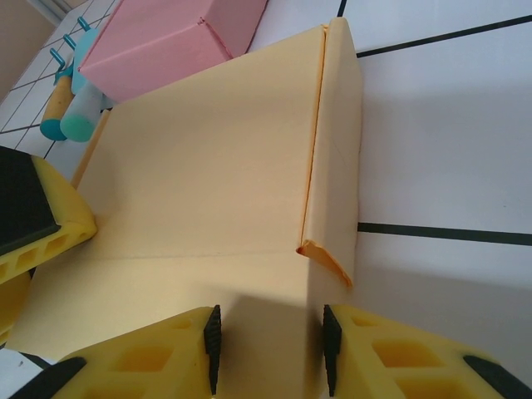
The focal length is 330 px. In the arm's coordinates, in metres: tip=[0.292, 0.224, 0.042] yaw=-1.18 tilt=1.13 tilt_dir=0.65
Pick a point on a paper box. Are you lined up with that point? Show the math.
Paper box: pixel (220, 176)
Going straight down, the gripper lands at: (273, 324)
Offset right in the picture ~ -0.020 m
Offset up in the picture ~ 0.059 m
Picture right, in the arm's axes = (cos(yaw), sin(yaw)) = (cos(-1.18), sin(-1.18)) = (0.381, -0.925)
Picture up, in the arm's axes = (-sin(yaw), cos(yaw)) = (0.925, 0.381)
Move = offset right * picture right + offset up * picture up = -0.020 * (0.381, -0.925) + 0.059 * (0.925, 0.381) = (0.047, 0.041) m
Goal = tip + move = (0.292, 0.224) + (0.047, 0.041) = (0.339, 0.265) m
Distance to move = sqrt(0.047**2 + 0.041**2) = 0.062 m
Lined up (within 0.02 m)? 0.062 >= 0.02, so no
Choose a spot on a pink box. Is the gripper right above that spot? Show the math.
Pink box: pixel (154, 43)
Going straight down, the gripper lands at: (273, 324)
Offset right in the picture ~ -0.081 m
Offset up in the picture ~ 0.195 m
Picture right, in the arm's axes = (cos(yaw), sin(yaw)) = (cos(-1.18), sin(-1.18)) = (0.381, -0.925)
Picture up, in the arm's axes = (-sin(yaw), cos(yaw)) = (0.925, 0.381)
Move = offset right * picture right + offset up * picture up = -0.081 * (0.381, -0.925) + 0.195 * (0.925, 0.381) = (0.150, 0.149) m
Goal = tip + move = (0.292, 0.224) + (0.150, 0.149) = (0.442, 0.373) m
Distance to move = sqrt(0.150**2 + 0.149**2) = 0.211 m
Lined up (within 0.02 m)? 0.211 >= 0.02, so no
